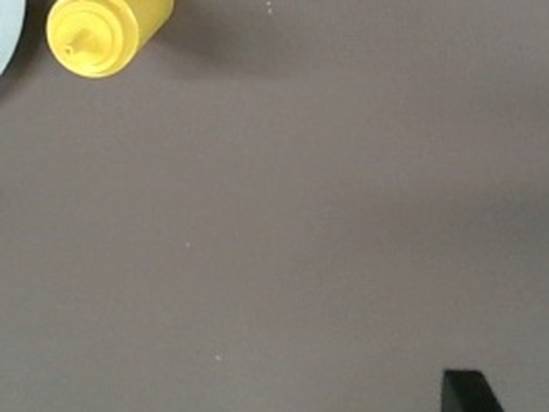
How much distance separates the camera from pixel (77, 363), in mm?
637 mm
Please report the distance between the lens and pixel (403, 124). I need it in mm.
559 mm
Is the camera more than 800 mm away from pixel (413, 279)? Return a boolean.
False
I want to know how far pixel (393, 270) is from the camera. I need it in mm.
603 mm
what is distance between pixel (413, 279) and pixel (153, 161)
I need it in mm.
210 mm
Need depth of pixel (356, 66) from the camera. I need it in mm.
543 mm
